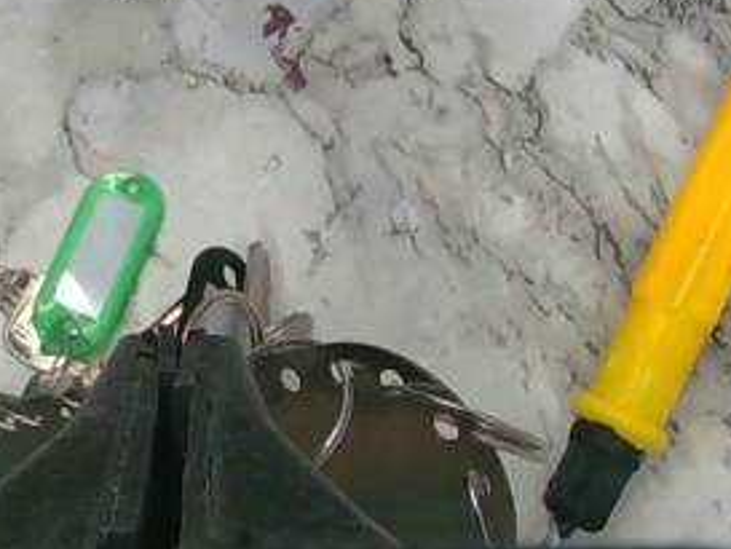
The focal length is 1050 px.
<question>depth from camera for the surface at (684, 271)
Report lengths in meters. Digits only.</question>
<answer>0.211</answer>
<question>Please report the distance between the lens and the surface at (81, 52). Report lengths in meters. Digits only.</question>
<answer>0.272</answer>
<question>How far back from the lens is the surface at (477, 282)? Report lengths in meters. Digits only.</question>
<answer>0.236</answer>
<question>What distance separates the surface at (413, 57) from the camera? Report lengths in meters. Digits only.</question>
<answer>0.251</answer>
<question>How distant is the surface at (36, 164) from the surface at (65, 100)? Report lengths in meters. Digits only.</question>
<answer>0.019</answer>
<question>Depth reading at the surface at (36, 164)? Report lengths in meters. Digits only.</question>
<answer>0.267</answer>
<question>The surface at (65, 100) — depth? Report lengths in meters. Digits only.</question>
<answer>0.269</answer>
